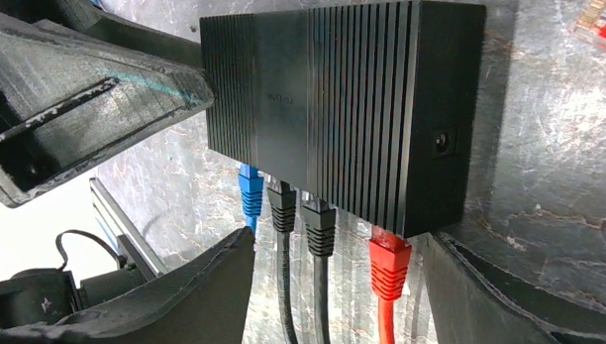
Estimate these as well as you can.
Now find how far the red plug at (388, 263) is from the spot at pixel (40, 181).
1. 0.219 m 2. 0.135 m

2

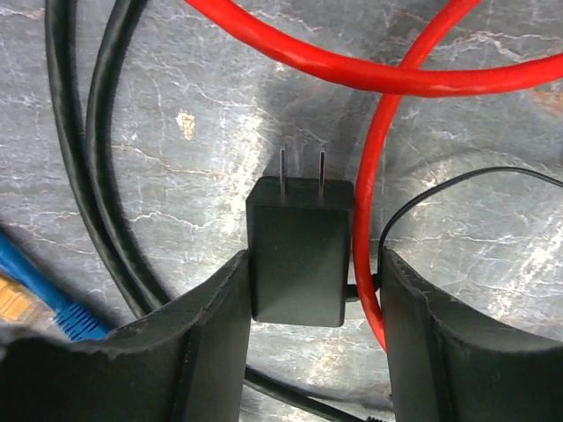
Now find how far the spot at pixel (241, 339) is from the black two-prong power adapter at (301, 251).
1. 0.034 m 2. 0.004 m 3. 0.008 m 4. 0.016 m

1

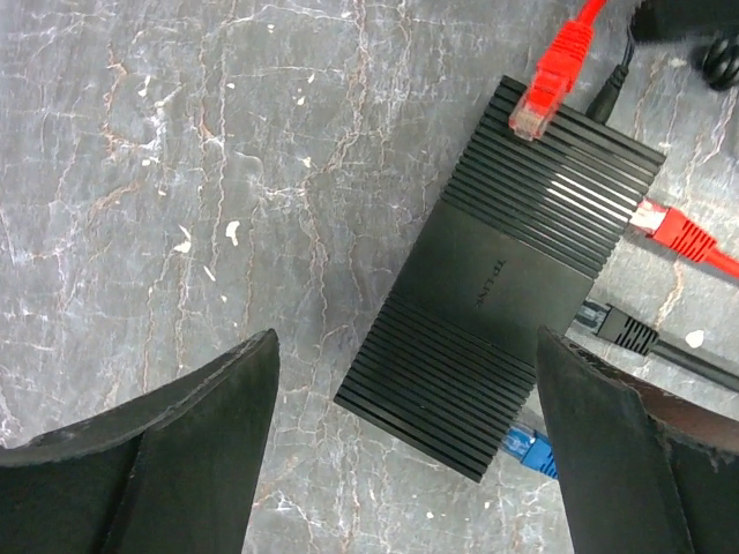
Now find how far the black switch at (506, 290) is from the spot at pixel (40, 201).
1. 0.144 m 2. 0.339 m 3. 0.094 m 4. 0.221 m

4

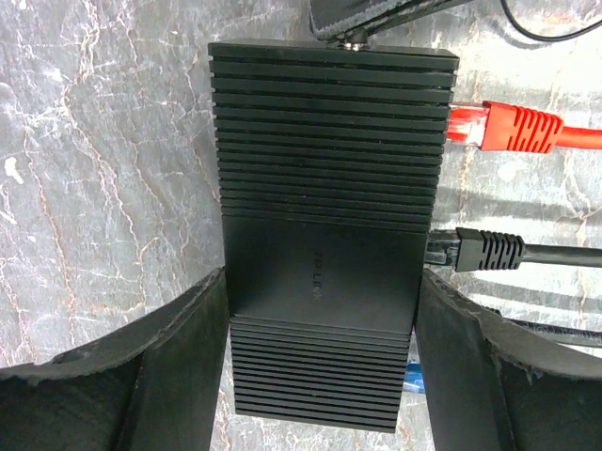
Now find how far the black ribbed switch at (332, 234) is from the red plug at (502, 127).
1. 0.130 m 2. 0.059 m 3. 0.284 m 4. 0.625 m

2

